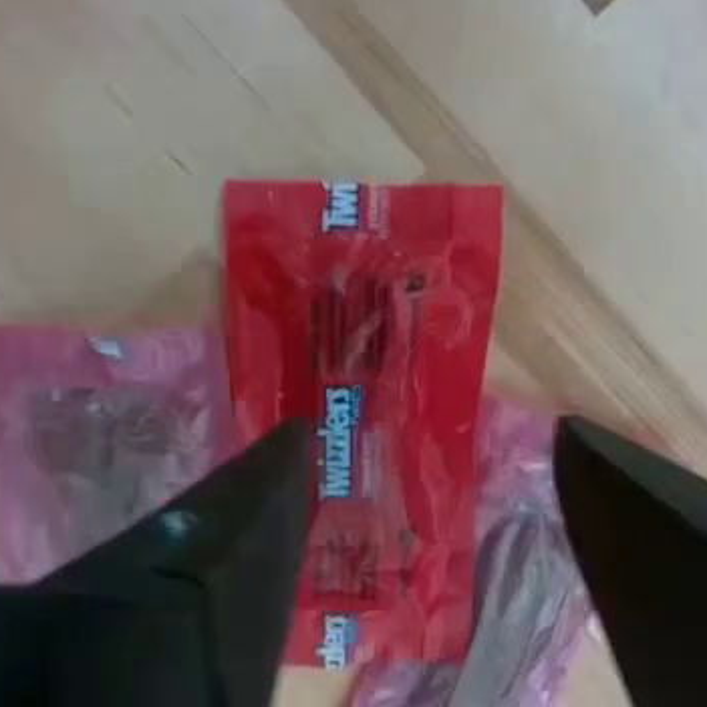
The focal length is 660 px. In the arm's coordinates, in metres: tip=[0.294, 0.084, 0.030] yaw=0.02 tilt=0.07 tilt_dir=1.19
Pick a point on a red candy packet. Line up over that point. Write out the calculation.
Red candy packet: pixel (361, 262)
Going straight down, the gripper lands at: (436, 397)
Offset right in the image ≈ -0.014 m
Offset up in the image ≈ 0.027 m
Image right, in the arm's axes = (cos(yaw), sin(yaw)) = (cos(0.02), sin(0.02)) = (1.000, 0.020)
Image up, in the arm's axes = (-sin(yaw), cos(yaw)) = (-0.020, 1.000)
Move = offset right × image right + offset up × image up = -0.014 × (1.000, 0.020) + 0.027 × (-0.020, 1.000) = (-0.015, 0.027) m
Goal = tip + move = (0.294, 0.084) + (-0.015, 0.027) = (0.279, 0.111) m
Length of the move = √((-0.015)² + 0.027²) = 0.031 m
Already lined up (within 0.02 m)? 0.031 ≥ 0.02, so no
